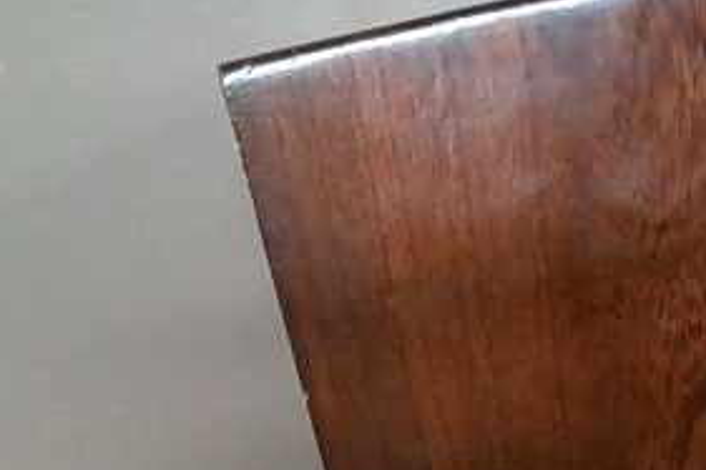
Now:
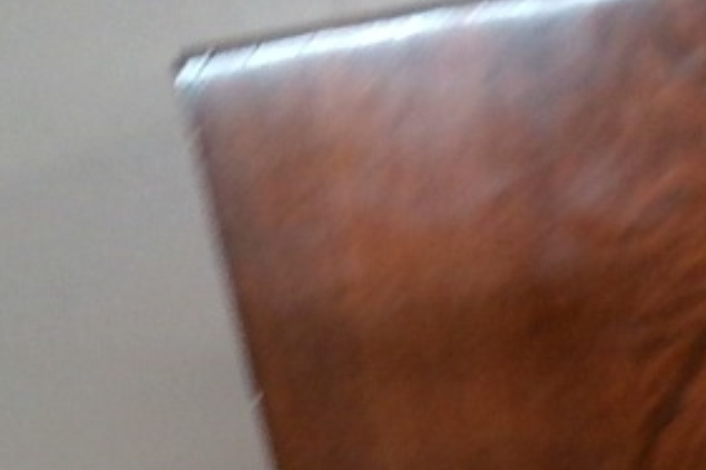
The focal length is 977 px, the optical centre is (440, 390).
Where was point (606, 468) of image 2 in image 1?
[646, 452]
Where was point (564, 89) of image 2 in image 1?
[601, 85]
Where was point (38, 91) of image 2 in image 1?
[62, 90]
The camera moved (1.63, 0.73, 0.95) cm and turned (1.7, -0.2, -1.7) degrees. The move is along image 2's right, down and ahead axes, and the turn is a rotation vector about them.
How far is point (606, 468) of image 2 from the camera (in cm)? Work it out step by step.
Same point in image 1: (646, 452)
Lens distortion: small
With the camera's turn undone = (646, 452) rotated by (-1.7, 0.2, 1.7) degrees = (648, 487)
Disparity in x = 648 - 606 = 42 px
Pixels from centre = 648 - 440 = 208 px
Depth = (focal length * move right - pixels from centre * move ahead) / disparity = (977 * 1.63 - 208 * 0.95) / 42 = (1592.51 - 197.6) / 42 = 1394.91 / 42 = 33.2 cm
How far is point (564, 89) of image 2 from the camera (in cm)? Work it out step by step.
Same point in image 1: (601, 85)
Lens distortion: small
With the camera's turn undone = (601, 85) rotated by (-1.7, 0.2, 1.7) degrees = (612, 121)
Disparity in x = 612 - 564 = 48 px
Pixels from centre = 612 - 440 = 172 px
Depth = (focal length * move right - pixels from centre * move ahead) / disparity = (977 * 1.63 - 172 * 0.95) / 48 = (1592.51 - 163.4) / 48 = 1429.11 / 48 = 29.8 cm
